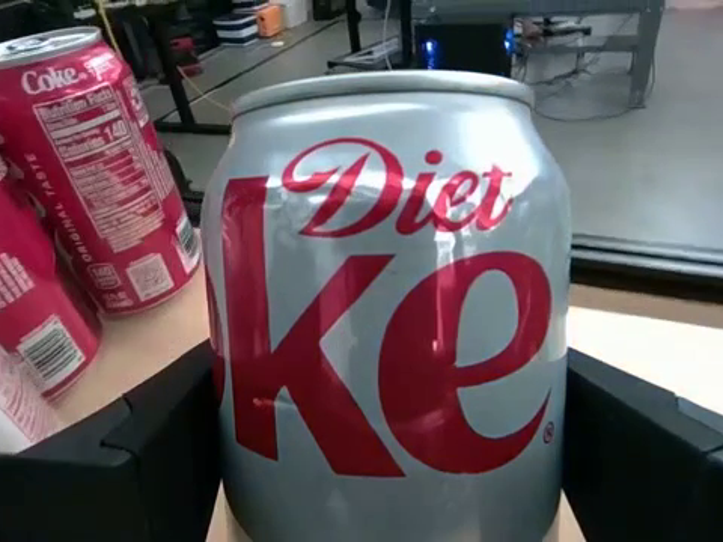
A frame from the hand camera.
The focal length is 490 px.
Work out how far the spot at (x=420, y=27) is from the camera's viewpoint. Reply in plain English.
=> That's 241.1 centimeters.
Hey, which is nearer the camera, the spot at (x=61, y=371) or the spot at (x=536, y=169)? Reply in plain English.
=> The spot at (x=536, y=169), I think.
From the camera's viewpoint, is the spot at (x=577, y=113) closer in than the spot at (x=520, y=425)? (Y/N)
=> N
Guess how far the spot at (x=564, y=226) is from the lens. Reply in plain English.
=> About 7.4 centimeters from the camera.
